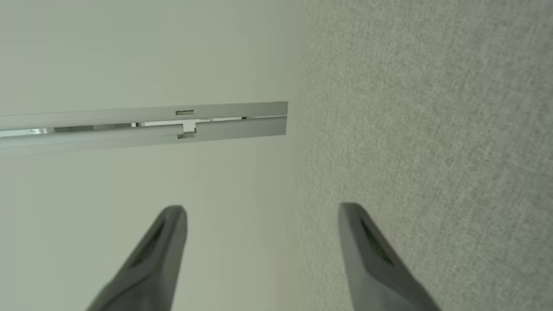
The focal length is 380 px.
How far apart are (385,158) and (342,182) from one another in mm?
59

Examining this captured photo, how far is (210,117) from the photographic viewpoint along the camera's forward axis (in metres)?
0.778

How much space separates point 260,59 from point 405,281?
2.298 feet

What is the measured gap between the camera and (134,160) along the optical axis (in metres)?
0.784

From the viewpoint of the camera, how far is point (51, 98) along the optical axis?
698mm

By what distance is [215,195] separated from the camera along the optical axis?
2.820 ft

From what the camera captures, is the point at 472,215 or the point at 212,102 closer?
the point at 472,215

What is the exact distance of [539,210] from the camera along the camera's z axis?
0.125 meters

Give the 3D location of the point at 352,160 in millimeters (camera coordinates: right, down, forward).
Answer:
(48, 4, 247)

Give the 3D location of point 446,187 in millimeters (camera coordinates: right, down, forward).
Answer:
(71, 14, 165)

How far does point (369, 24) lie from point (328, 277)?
0.184m

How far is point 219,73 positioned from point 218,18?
99 mm

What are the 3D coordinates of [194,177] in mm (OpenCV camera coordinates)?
(-180, 49, 829)

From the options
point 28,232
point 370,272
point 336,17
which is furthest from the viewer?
point 28,232

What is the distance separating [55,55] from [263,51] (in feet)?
1.240

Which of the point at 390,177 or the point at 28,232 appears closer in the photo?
the point at 390,177

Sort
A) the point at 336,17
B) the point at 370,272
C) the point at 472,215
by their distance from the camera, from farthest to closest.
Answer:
1. the point at 336,17
2. the point at 472,215
3. the point at 370,272

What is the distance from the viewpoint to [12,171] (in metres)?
0.740

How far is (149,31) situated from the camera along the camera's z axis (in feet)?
2.239

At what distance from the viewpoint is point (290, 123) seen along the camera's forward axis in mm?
418

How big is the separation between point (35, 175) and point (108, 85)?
0.848 ft

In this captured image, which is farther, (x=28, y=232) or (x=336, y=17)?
(x=28, y=232)

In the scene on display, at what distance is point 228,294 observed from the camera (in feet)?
3.286
